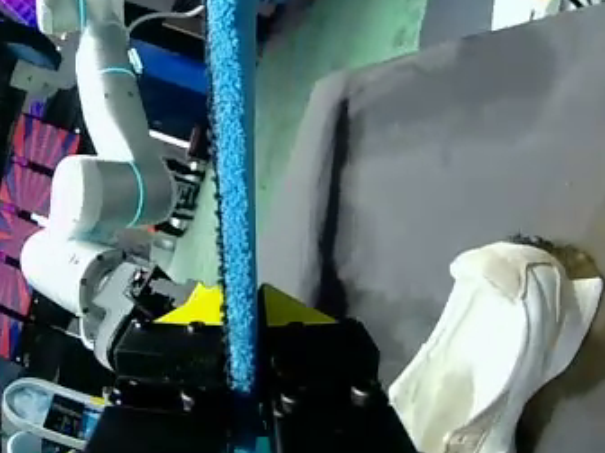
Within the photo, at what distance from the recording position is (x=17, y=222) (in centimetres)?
537.1

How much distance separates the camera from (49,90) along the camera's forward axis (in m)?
5.264

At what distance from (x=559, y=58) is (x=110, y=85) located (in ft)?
1.842

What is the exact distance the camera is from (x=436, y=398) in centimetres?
25.3

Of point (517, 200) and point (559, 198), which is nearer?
point (559, 198)

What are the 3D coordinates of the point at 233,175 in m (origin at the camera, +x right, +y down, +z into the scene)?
(-0.012, -0.009, 0.064)

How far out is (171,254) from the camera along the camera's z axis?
23.275ft

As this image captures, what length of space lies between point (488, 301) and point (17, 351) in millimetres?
7382

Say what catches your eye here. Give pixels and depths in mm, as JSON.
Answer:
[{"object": "insole", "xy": [238, 62], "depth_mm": 55}, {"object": "shoe", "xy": [494, 367], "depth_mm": 210}]

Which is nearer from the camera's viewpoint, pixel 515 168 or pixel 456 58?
pixel 515 168

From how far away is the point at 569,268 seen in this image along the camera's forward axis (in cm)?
24.5

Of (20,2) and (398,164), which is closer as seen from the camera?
(398,164)

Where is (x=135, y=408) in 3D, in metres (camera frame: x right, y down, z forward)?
(-0.033, 0.040, 0.068)

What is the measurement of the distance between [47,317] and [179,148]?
154.33 inches

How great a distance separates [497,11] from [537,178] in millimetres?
542

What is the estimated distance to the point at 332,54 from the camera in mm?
2990

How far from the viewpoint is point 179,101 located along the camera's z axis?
5913mm

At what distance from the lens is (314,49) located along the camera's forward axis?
3.424 meters
